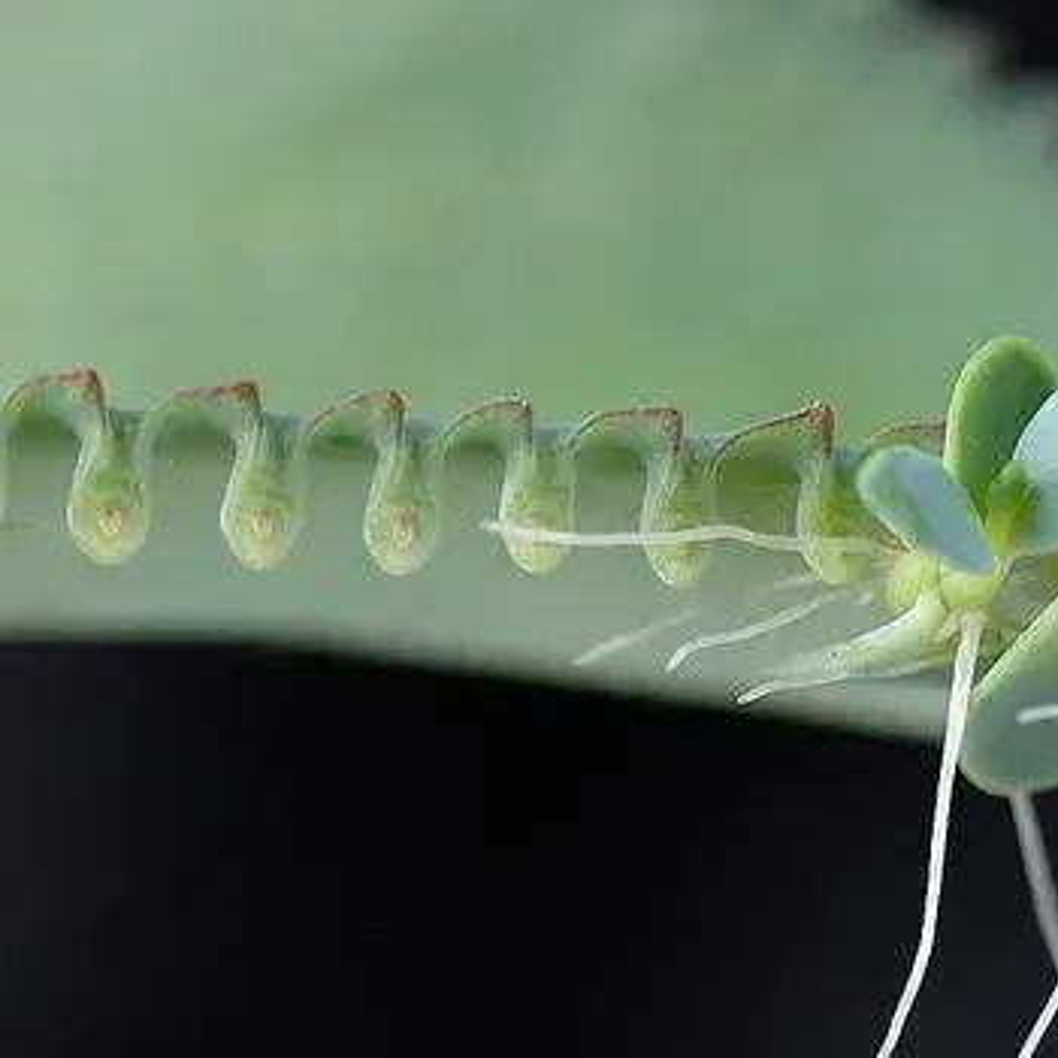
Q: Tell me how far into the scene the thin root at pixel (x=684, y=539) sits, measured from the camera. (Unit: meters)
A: 0.110
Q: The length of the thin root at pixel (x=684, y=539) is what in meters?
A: 0.011
